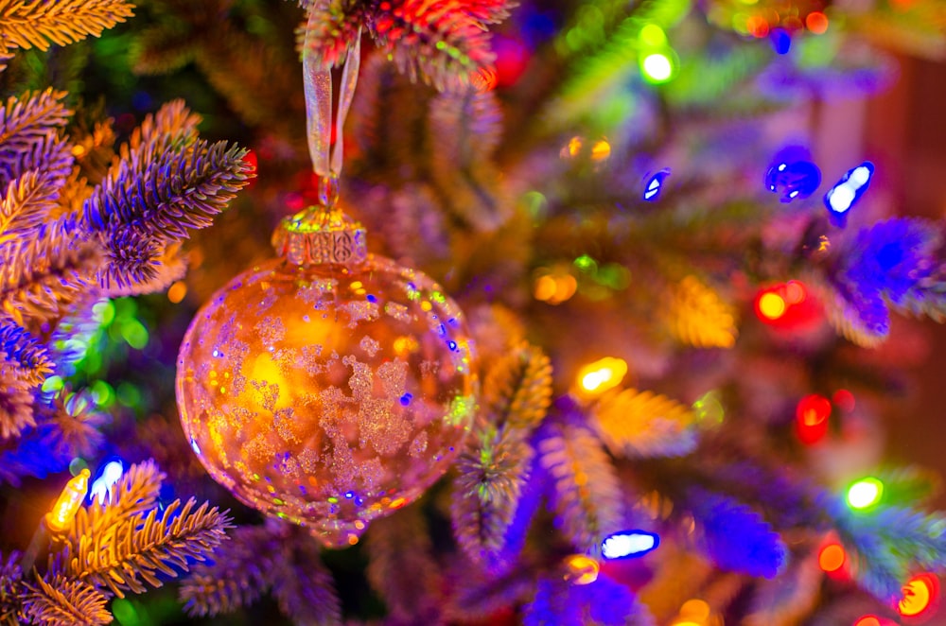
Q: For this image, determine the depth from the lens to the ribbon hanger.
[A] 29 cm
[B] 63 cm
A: A
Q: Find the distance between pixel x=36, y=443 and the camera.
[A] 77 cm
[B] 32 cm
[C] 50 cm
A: B
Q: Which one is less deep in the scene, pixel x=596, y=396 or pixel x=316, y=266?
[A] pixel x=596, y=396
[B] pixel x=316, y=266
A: B
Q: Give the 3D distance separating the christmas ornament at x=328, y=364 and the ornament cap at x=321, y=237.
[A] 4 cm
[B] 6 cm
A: A
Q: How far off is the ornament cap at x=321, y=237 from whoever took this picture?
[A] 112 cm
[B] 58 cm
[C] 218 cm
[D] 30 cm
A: D
